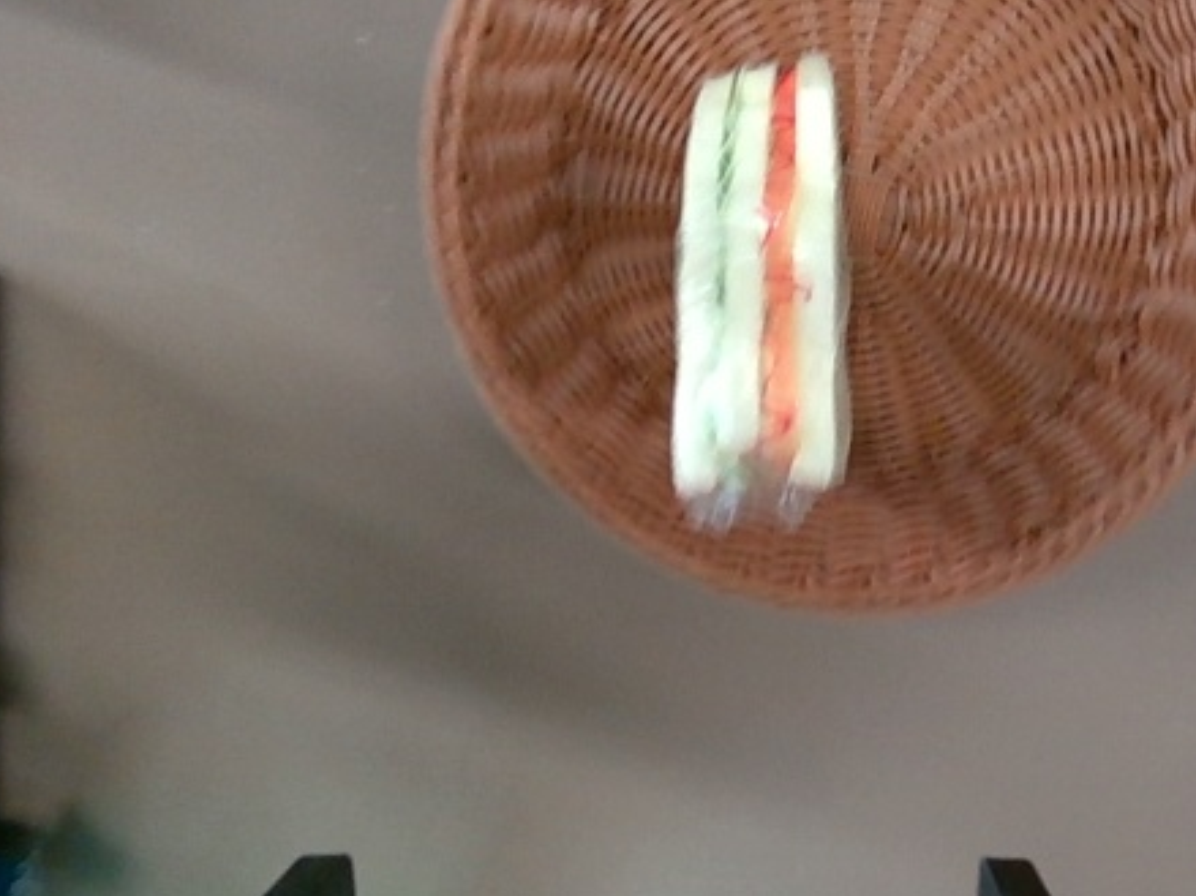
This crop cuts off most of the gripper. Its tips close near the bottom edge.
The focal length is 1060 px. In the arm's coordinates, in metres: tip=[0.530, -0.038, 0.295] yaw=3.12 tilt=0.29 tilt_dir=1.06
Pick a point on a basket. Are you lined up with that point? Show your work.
Basket: at (1063, 44)
Where the gripper would land: (789, 473)
Error right in the image: about 0.082 m
Error up in the image: about 0.119 m
Image right, in the arm's axes = (cos(yaw), sin(yaw)) = (cos(3.12), sin(3.12)) = (-1.000, 0.022)
Image up, in the arm's axes = (-sin(yaw), cos(yaw)) = (-0.022, -1.000)
Move = error right * image right + error up * image up = 0.082 * (-1.000, 0.022) + 0.119 * (-0.022, -1.000) = (-0.085, -0.117) m
Target = tip + move = (0.530, -0.038) + (-0.085, -0.117) = (0.445, -0.155) m
Length of the move = sqrt((-0.085)^2 + (-0.117)^2) = 0.145 m
Lined up (within 0.02 m)? 0.145 >= 0.02, so no
